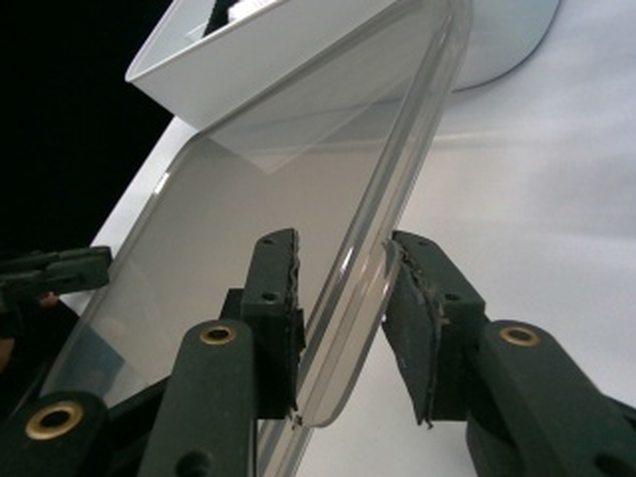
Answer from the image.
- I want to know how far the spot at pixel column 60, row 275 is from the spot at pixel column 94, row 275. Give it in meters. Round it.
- ~0.02 m
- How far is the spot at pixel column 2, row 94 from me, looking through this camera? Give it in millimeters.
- Estimated at 441 mm.
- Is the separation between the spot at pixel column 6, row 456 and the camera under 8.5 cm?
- Yes.
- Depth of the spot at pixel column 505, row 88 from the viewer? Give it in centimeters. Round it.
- That's 18 cm.
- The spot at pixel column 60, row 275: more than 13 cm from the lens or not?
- Yes.
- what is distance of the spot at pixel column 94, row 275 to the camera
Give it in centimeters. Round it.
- Maybe 32 cm.
